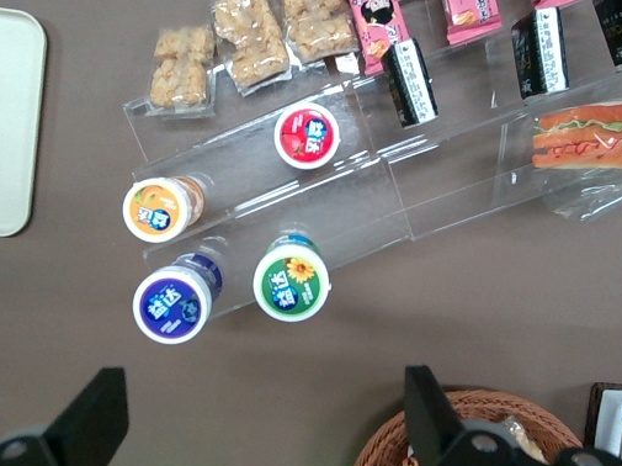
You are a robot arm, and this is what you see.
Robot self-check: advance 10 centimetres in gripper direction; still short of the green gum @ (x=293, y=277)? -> Yes
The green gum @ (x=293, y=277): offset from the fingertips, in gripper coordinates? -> Right by 0.4 centimetres, down by 2.1 centimetres and forward by 18.6 centimetres
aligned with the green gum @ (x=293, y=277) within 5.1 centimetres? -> Yes
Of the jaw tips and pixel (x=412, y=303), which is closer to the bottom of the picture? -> The jaw tips
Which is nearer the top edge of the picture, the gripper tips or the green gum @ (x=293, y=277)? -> The green gum @ (x=293, y=277)
